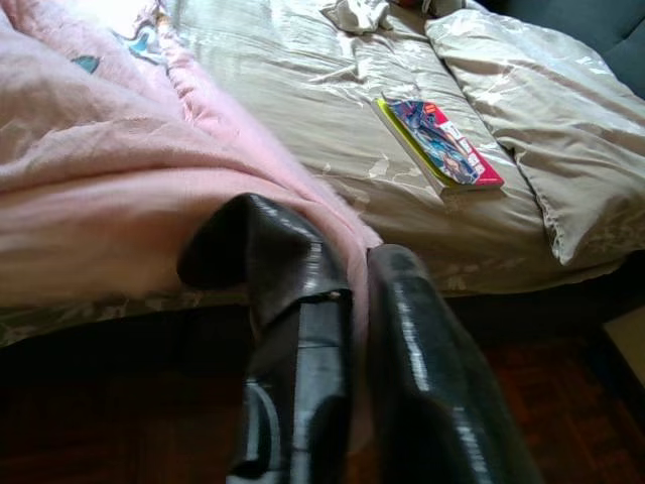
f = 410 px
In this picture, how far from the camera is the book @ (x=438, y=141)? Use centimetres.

68.3

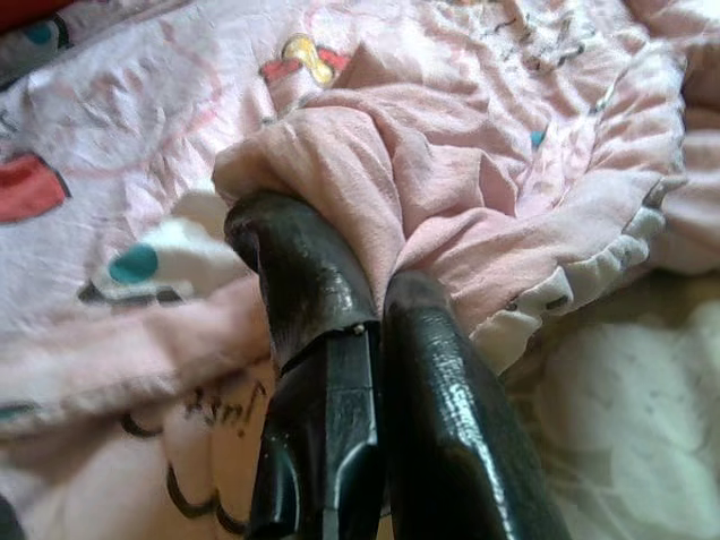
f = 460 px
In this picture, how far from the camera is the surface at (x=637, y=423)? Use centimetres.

23.4

